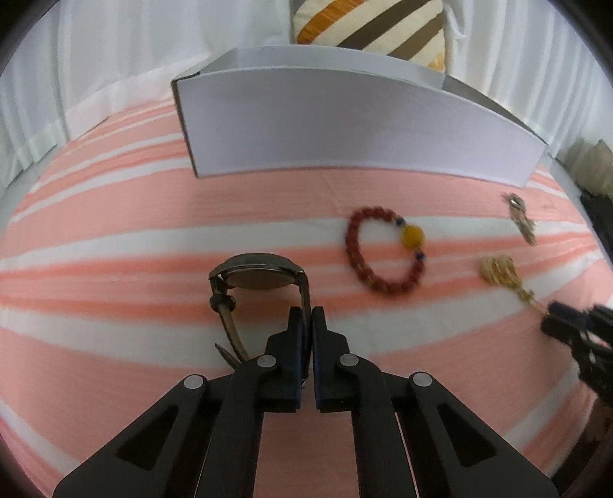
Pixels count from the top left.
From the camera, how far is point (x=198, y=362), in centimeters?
10.7 centimeters, roughly.
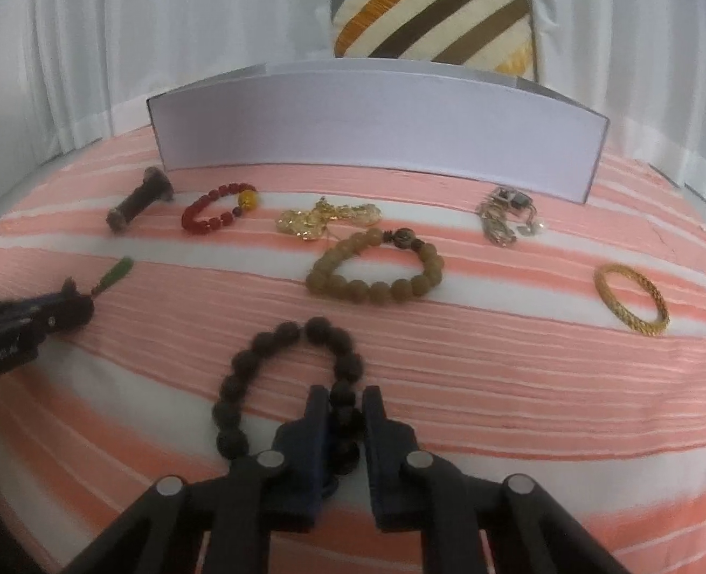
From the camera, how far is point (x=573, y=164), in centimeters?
25.2 centimeters, roughly.
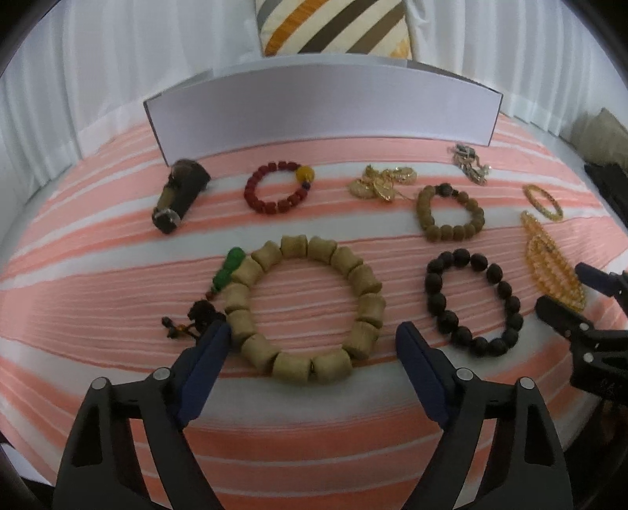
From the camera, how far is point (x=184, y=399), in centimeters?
6.2 centimeters, roughly.
